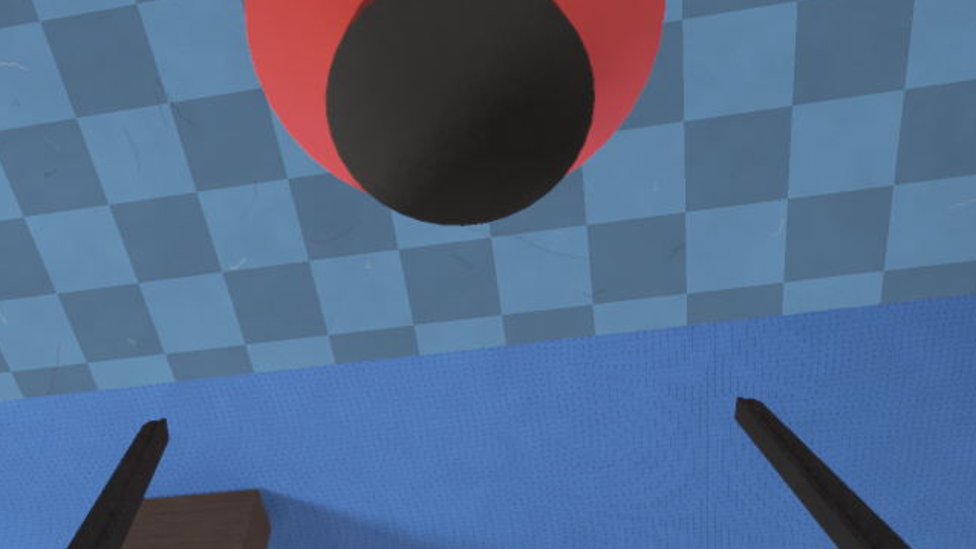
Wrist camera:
- How much lateral travel brings the tool tip in line with point column 201, row 201 (millimeters)?
- 72mm to the left
- How far forward of the tool tip is point column 201, row 201, along the tool axis (millimeters)?
- 128mm
- Robot, is the bottle seen at column 455, row 32 under 50mm from your finger tips?
- No
- What's the distance from my viewpoint to point column 601, row 178 (millimeters)?
- 236mm
- Along the gripper frame's vertical axis, how far is point column 601, row 178 from where the gripper points (millimeters)?
- 10mm up
- lateral offset of point column 601, row 178 from the gripper fingers (millimeters)?
- 59mm to the right
